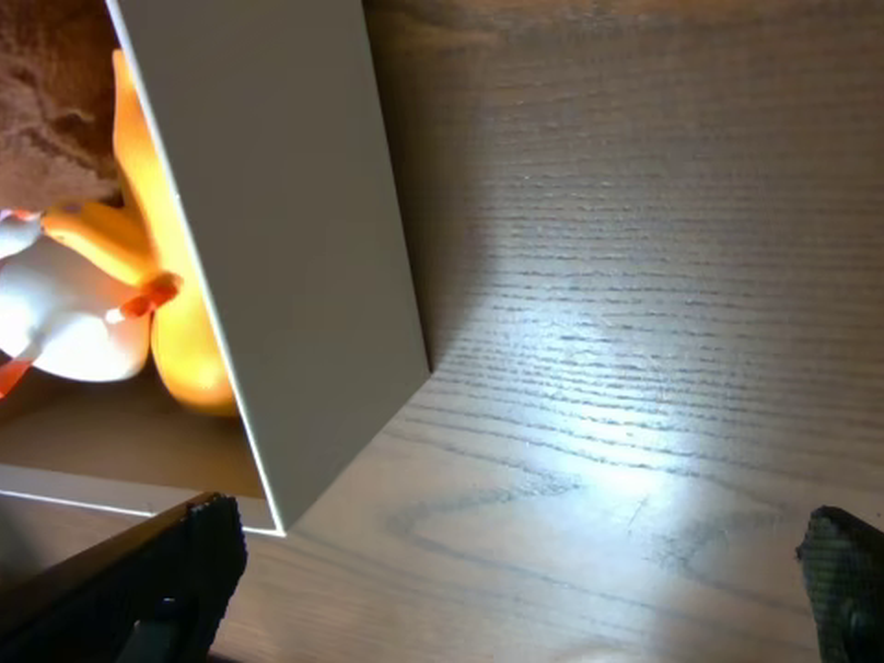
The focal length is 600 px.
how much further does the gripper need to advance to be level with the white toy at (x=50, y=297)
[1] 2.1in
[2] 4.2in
2
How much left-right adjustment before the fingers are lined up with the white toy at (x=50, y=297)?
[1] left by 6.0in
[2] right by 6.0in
1
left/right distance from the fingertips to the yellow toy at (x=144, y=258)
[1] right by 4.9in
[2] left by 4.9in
2
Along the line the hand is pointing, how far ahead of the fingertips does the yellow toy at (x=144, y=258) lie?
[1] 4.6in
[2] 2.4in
1
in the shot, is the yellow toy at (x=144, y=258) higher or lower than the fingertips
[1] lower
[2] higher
2
